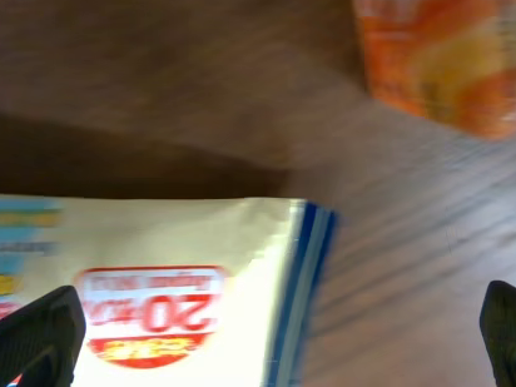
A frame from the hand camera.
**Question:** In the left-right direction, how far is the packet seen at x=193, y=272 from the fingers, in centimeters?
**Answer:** 2.5 cm to the left

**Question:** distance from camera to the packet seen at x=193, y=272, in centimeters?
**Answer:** about 11.4 cm

